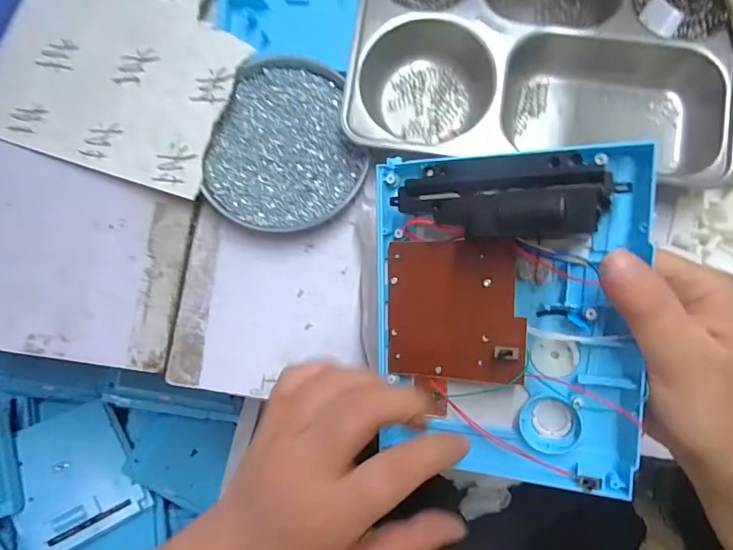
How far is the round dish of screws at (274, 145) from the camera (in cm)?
35.7
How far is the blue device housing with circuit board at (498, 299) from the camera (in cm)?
23.1
